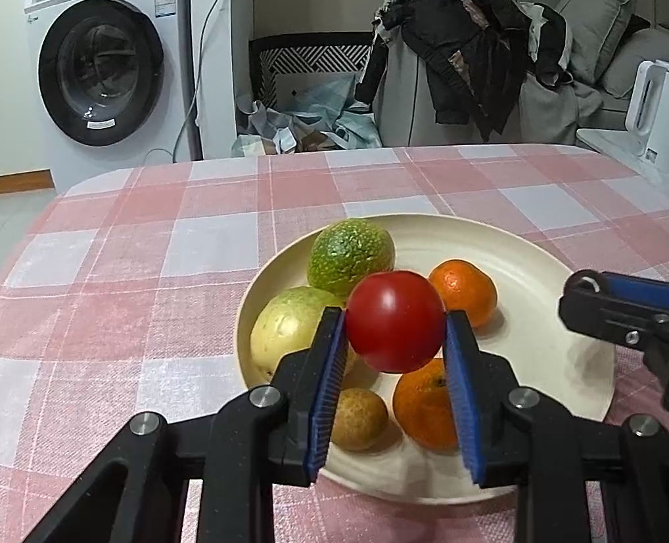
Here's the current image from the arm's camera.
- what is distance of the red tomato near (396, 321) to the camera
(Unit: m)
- about 0.122 m
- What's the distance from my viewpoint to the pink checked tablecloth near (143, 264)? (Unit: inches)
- about 12.6 in
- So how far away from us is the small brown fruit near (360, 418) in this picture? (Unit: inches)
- about 7.5 in
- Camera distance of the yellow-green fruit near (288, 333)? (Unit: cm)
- about 20.5 cm
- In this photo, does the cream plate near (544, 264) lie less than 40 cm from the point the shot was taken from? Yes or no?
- yes
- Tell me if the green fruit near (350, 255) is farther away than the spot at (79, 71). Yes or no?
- no
